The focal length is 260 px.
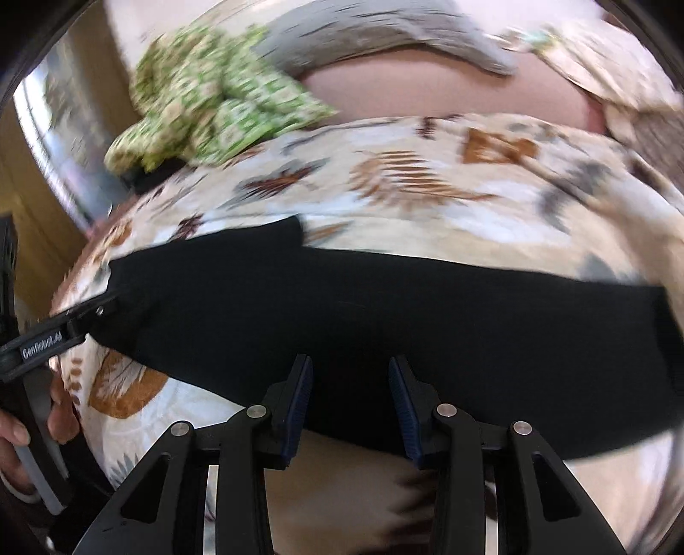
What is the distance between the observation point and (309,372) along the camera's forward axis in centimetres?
11.4

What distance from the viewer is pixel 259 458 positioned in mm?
62

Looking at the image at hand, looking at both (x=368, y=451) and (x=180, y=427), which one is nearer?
(x=180, y=427)

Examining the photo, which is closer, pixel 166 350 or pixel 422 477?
pixel 422 477

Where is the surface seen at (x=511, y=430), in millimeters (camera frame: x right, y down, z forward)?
(51, 43, 63)

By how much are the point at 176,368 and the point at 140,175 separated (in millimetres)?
742

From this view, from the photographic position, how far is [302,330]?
5.88 inches

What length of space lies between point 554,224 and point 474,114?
0.360 m

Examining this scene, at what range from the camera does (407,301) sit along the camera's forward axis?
14.7 cm

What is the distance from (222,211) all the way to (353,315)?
26.5 centimetres

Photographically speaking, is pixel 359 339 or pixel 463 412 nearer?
pixel 463 412

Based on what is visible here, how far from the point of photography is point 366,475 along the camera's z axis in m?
0.104

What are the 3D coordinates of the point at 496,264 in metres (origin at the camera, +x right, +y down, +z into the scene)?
(0.107, -0.022, 0.169)

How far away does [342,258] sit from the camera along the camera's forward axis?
0.584ft

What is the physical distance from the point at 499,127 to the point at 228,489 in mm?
503

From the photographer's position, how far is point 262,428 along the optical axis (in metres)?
0.071

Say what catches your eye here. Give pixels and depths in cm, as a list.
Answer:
- pants (385, 308): 14.7 cm

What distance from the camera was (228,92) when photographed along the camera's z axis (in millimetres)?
414
